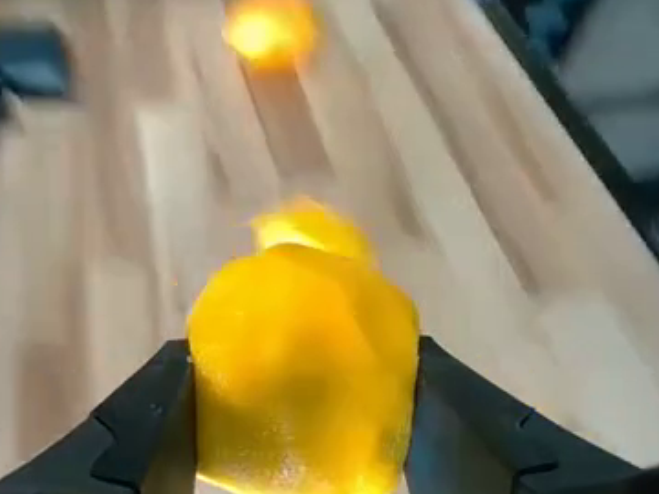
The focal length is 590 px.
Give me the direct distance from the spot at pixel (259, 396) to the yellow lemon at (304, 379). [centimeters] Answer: About 0.8 cm apart.
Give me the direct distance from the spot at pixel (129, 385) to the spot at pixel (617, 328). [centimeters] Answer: About 35.9 cm apart.
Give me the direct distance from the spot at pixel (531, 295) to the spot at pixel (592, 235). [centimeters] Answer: About 7.0 cm apart.
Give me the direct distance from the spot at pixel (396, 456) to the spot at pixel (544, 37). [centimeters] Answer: About 56.2 cm apart.
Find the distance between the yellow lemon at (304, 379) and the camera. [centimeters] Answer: 9.4 cm from the camera.
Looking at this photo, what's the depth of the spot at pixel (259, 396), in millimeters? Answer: Its depth is about 94 mm.
